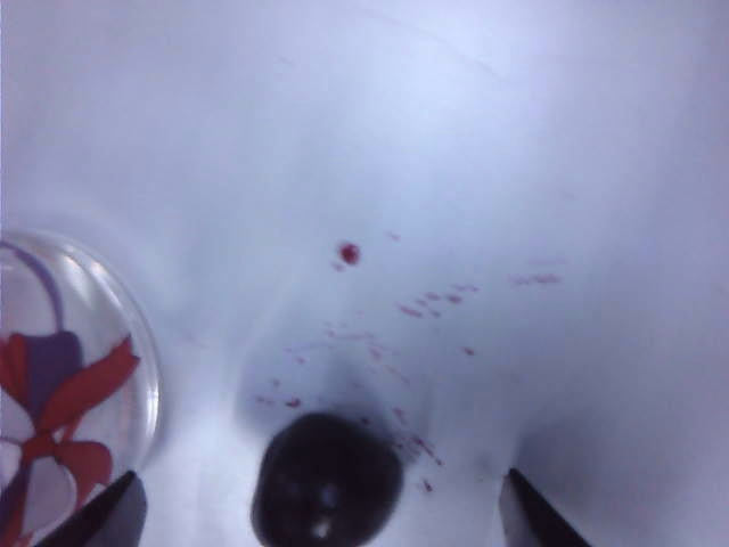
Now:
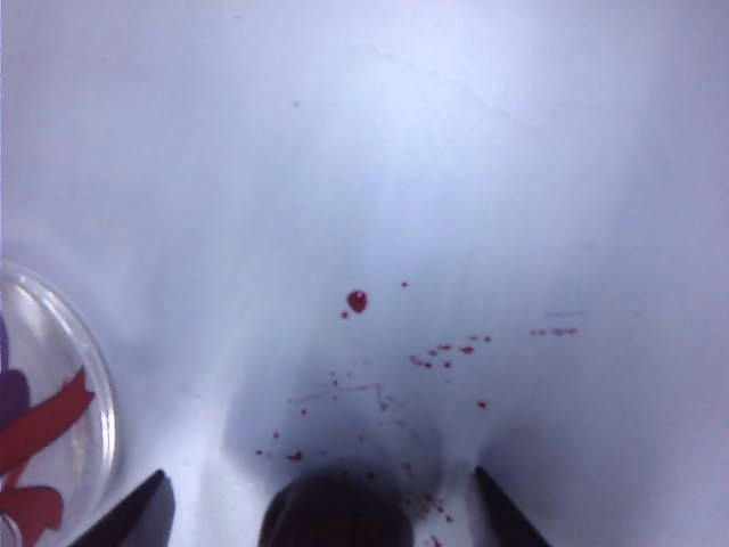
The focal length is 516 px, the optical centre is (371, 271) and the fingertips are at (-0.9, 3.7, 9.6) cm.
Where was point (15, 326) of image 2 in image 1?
[66, 291]
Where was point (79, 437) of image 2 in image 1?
[126, 399]
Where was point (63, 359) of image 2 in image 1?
[111, 325]
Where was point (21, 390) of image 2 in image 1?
[74, 350]
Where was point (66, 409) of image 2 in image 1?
[115, 371]
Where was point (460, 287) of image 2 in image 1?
[448, 240]
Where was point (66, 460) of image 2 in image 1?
[115, 419]
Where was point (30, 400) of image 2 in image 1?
[83, 360]
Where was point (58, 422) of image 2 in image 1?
[108, 382]
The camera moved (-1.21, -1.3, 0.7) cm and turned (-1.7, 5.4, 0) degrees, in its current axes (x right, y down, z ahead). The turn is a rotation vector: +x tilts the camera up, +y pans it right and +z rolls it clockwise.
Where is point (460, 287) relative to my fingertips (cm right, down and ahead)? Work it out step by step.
In image 1: (448, 240)
Lens distortion: small
Corrected for the turn = (448, 240) rotated by (1.7, -5.4, 0) degrees = (399, 225)
Disparity in y = 225 - 287 = -62 px
Pixels from centre = 225 - 271 = -46 px
Depth = (focal length * move down - pixels from centre * move ahead) / disparity = (516 * (-1.3) - (-46) * 0.7) / (-62) = (-670.8 - (-32.2)) / (-62) = -638.6 / (-62) = 10.3 cm
Right of the camera = (x - centre x) * depth / focal length = (460 - 371) * 10.3 / 516 = 1.8 cm
Down from the camera = (y - centre y) * depth / focal length = (287 - 271) * 10.3 / 516 = 0.3 cm
From the fingertips = (right, down, depth) - fingertips = (1.8, 0.3, 10.3) - (-0.9, 3.7, 9.6) = (2.7, -3.4, 0.7) cm
Between the fingers? no
